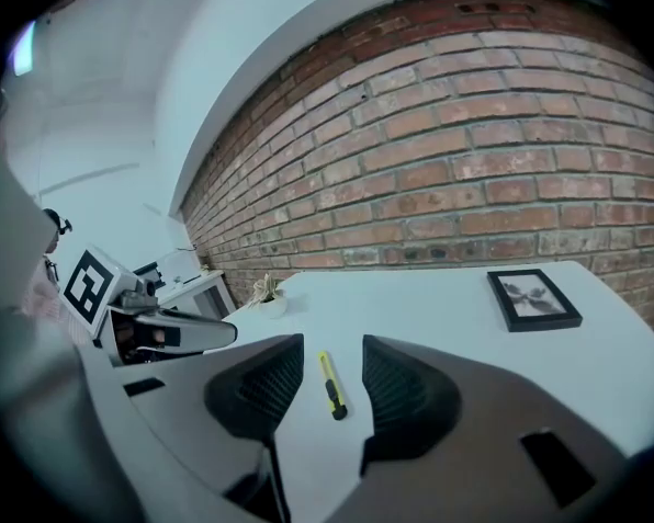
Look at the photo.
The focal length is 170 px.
- Distance of the utility knife from the lens? I need it in millimeters. Tell me briefly.
- Maybe 158 mm.
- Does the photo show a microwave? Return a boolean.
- false
